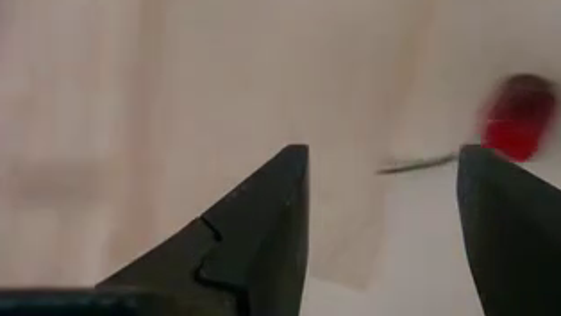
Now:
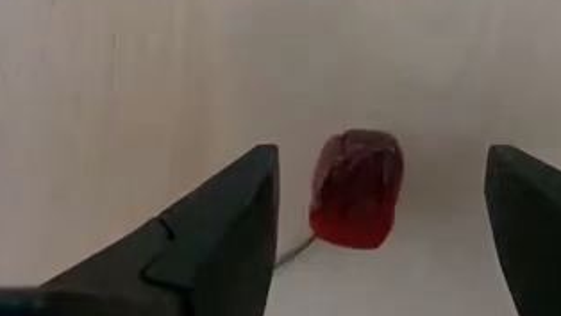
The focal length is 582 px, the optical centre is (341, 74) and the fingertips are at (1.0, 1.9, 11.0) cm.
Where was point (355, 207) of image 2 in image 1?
[510, 131]
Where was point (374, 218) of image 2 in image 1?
[524, 140]
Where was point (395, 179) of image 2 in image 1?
[548, 113]
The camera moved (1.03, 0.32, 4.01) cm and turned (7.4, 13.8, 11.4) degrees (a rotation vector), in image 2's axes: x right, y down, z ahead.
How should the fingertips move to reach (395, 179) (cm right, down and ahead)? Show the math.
Match in image 1: (548, 113)
Lens distortion: small, but there's too little parallax to triangulate reliably
Estimated depth ~ 12.4 cm
Right of the camera = (x - centre x) * depth / focal length = (395 - 341) * 12.4 / 582 = 1.2 cm
Down from the camera = (y - centre y) * depth / focal length = (179 - 74) * 12.4 / 582 = 2.2 cm
From the fingertips = (right, down, depth) - fingertips = (1.2, 2.2, 12.4) - (1.0, 1.9, 11.0) = (0.2, 0.3, 1.4) cm
Is that point where the fingertips would close? maybe
